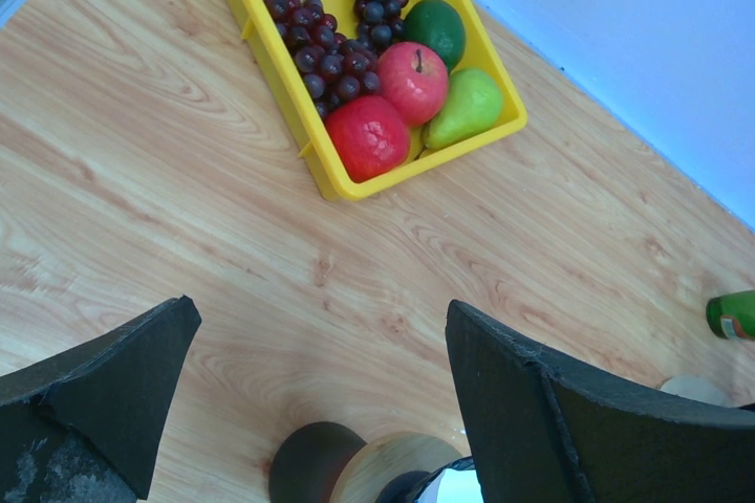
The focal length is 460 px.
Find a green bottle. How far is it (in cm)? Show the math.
Position in the image: (729, 308)
Edge pixels: (731, 294), (731, 339)
Apparent size = 339 - 294 = 45 px
Physical size ~ 5.9 cm
Depth = focal length * physical size / apparent size = 460 * 5.9 / 45 = 60.3 cm
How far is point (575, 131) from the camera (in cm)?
59.8
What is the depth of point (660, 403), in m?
0.069
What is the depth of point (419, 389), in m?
0.429
